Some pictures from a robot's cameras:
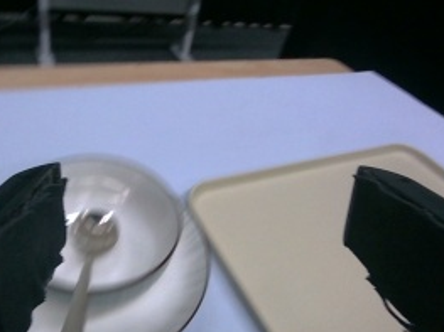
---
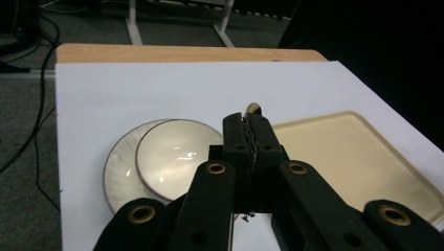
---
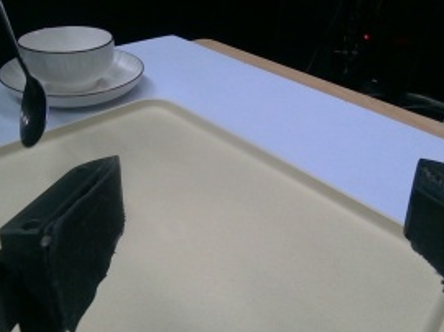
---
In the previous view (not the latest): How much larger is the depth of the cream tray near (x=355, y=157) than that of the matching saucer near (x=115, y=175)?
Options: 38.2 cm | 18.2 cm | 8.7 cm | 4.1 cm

18.2 cm

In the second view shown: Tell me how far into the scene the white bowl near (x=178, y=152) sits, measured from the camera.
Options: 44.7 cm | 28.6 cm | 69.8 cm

28.6 cm

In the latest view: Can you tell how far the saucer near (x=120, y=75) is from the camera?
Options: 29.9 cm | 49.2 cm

49.2 cm

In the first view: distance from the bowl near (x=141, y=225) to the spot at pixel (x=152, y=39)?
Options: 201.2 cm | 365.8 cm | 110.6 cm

201.2 cm

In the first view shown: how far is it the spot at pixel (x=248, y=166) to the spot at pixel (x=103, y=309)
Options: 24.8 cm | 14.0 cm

24.8 cm

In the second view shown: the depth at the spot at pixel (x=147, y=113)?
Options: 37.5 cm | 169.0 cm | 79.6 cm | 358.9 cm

37.5 cm

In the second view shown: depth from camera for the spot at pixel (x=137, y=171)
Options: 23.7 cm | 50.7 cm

23.7 cm

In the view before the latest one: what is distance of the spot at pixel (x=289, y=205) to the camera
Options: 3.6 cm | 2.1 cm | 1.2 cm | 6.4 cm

6.4 cm

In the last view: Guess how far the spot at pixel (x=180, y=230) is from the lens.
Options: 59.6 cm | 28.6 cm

28.6 cm

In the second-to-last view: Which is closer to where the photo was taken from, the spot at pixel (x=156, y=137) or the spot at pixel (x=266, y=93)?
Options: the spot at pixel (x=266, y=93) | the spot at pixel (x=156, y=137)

the spot at pixel (x=156, y=137)

